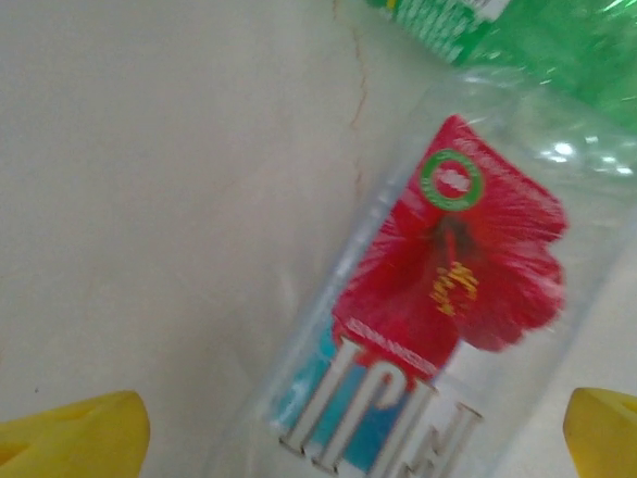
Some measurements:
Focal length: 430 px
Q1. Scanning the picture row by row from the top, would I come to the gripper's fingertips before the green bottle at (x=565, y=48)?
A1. no

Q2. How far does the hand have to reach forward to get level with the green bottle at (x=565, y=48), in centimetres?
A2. 4.2 centimetres

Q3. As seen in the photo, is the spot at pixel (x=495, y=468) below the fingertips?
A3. yes

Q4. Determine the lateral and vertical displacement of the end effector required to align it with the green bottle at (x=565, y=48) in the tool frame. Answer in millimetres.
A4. right 49 millimetres, then up 72 millimetres

